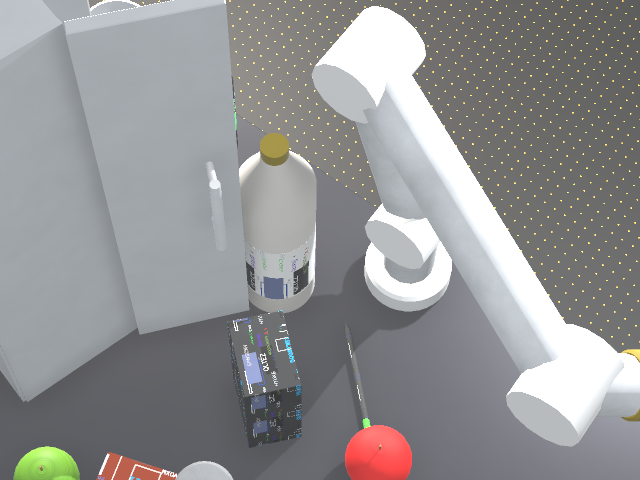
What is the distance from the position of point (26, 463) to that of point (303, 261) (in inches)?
14.90

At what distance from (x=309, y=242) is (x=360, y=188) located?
3.246 feet

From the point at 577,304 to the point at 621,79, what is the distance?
49.2 cm

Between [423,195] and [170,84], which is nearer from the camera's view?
[170,84]

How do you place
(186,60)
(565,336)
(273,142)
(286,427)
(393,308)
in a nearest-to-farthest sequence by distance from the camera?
(186,60) → (565,336) → (273,142) → (286,427) → (393,308)

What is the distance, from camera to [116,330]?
1642 mm

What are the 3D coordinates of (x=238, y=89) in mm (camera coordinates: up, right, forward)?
(285, -154, 2647)

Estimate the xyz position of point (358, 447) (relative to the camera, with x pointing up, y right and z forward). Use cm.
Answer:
(-22.8, 4.2, 154.1)

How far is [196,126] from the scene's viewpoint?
1309mm

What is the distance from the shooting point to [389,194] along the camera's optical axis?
1515 millimetres

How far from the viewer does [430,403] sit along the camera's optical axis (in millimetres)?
1633

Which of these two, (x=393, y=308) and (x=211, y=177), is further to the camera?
(x=393, y=308)

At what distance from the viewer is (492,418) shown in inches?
63.99

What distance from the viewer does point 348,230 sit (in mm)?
1740

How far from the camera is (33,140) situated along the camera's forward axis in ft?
4.08

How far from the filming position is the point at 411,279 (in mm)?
1657

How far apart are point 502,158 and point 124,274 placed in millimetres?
1186

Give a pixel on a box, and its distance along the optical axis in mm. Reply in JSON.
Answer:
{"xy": [265, 378], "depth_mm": 1478}
